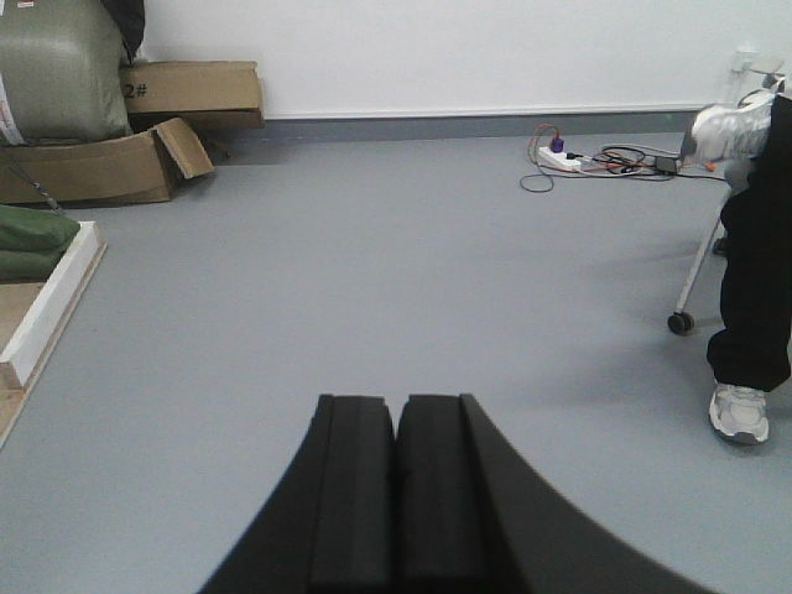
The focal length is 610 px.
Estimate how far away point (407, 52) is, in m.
2.586
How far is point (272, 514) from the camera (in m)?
0.093
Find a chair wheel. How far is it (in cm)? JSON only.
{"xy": [681, 322], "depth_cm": 161.5}
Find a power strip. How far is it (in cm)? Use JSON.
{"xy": [557, 160], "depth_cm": 255.9}
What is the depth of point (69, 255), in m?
1.736
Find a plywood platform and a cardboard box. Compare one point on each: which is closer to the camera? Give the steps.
Plywood platform: at (37, 309), depth ≈ 152.3 cm
Cardboard box: at (215, 95), depth ≈ 231.2 cm
Depths: 152.3 < 231.2
Closer to the camera: plywood platform
